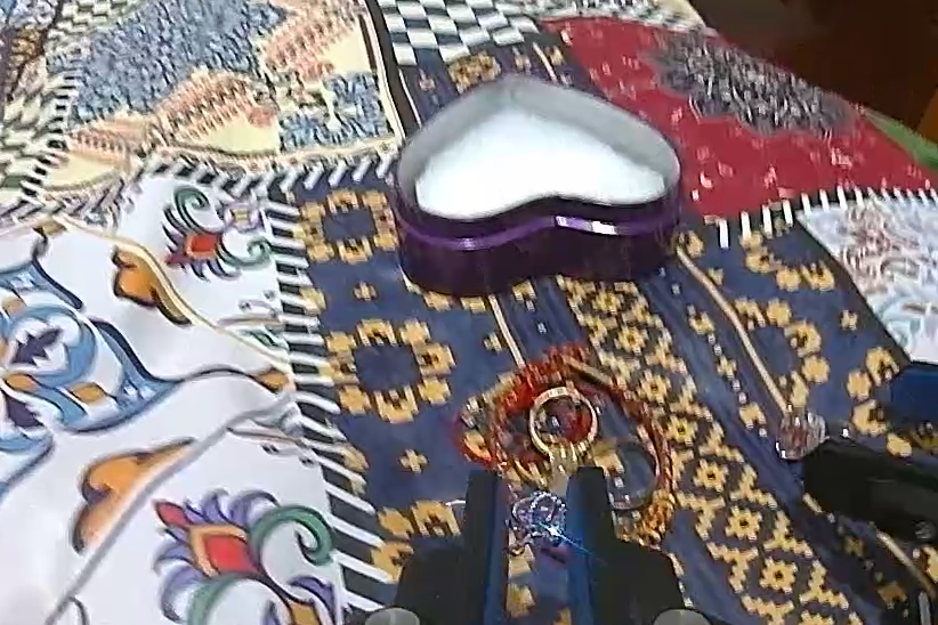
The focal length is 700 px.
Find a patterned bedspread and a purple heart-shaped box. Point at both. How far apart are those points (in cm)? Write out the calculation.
Patterned bedspread: at (116, 396), depth: about 17.9 cm
Purple heart-shaped box: at (611, 210), depth: about 22.3 cm
Difference across the image: about 15.8 cm
Depth difference = 22.3 - 17.9 = 4.4 cm
Distance = sqrt(difference across the image^2 + depth difference^2) = sqrt(15.8^2 + 4.4^2) = 16.4 cm
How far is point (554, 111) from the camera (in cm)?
27.5
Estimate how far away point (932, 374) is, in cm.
18.2
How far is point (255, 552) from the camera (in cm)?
14.0
